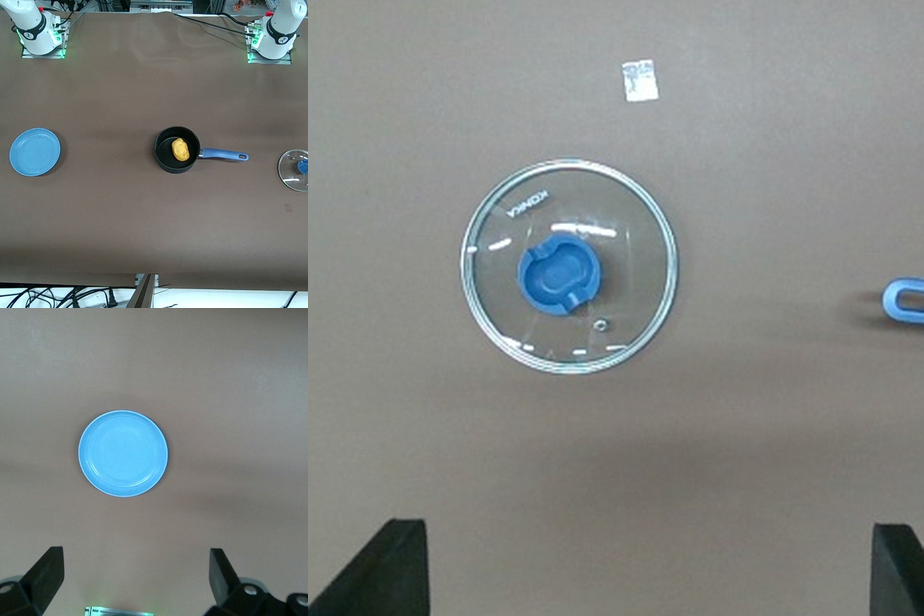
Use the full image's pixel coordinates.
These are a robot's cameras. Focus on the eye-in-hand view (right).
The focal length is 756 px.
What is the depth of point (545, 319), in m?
0.609
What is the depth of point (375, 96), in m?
0.593
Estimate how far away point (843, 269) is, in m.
0.603
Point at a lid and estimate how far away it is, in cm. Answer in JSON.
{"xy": [569, 266], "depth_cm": 56.0}
